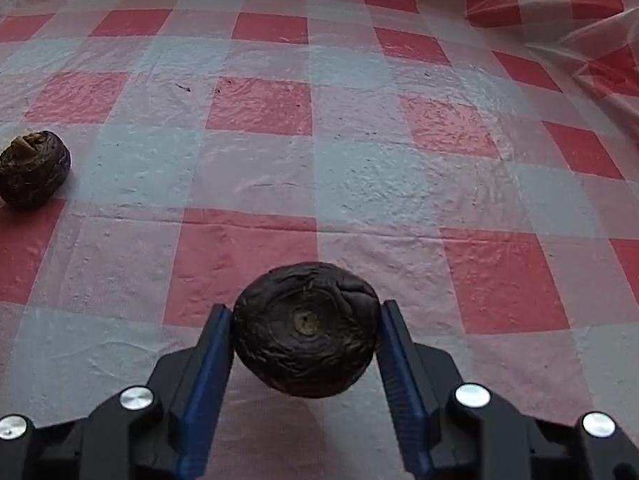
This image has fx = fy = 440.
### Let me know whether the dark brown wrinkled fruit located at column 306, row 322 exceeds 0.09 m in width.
no

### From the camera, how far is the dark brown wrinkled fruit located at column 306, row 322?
11.3 cm

